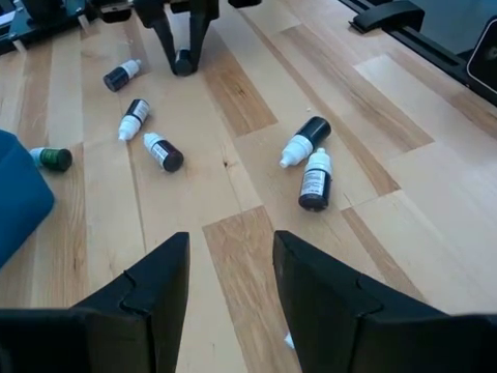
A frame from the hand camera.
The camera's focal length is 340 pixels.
- Straight-line distance, the dark bottle at x=317, y=180 to the white cap at x=298, y=149?
- approx. 3.4 cm
- Camera distance of the dark bottle at x=317, y=180?
- approx. 21.7 cm
- With the gripper opened to 3.5 cm, will the dark bottle at x=317, y=180 fit between the fingers?
- yes
- i need the depth for the white cap at x=298, y=149
- approx. 24.2 cm
